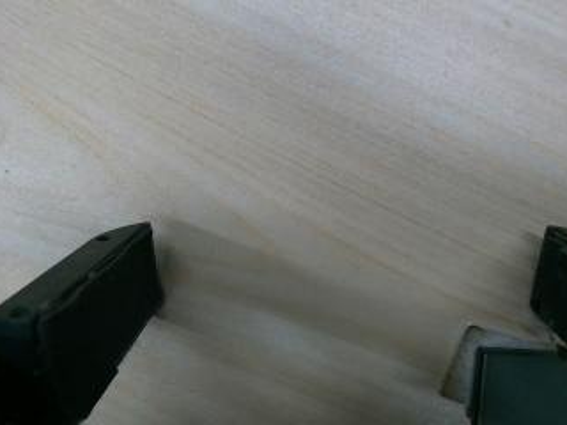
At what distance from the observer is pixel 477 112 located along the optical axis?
0.09m

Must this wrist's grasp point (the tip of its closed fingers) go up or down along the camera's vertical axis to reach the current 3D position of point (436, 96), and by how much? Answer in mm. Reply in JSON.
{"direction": "up", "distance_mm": 35}

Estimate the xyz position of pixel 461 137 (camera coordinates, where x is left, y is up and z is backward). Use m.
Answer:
(-0.045, 0.019, -0.093)

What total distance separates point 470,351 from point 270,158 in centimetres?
7.3

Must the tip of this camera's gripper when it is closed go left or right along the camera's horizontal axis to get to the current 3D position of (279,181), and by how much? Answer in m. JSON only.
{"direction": "left", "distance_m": 0.017}

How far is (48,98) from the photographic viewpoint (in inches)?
3.94

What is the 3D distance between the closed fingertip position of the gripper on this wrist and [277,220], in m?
0.02

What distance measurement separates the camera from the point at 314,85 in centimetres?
9.5

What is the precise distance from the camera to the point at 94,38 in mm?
98

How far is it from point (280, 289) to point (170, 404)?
0.143 ft

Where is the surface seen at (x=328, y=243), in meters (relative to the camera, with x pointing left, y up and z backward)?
(-0.012, -0.008, -0.098)

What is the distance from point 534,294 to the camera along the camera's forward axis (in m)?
0.09

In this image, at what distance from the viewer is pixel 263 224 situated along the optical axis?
3.89 inches

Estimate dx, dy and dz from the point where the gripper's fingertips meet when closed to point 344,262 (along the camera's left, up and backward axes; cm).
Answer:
(0.1, -0.7, 1.3)

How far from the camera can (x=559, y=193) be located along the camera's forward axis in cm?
9.3

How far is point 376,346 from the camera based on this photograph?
0.10 metres

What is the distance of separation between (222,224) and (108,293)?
0.04m

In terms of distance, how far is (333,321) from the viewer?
100mm

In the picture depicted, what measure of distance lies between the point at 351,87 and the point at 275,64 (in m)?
0.02

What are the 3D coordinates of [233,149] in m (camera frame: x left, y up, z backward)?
(0.012, 0.016, -0.098)

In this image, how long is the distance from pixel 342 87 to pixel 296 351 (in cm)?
6.9
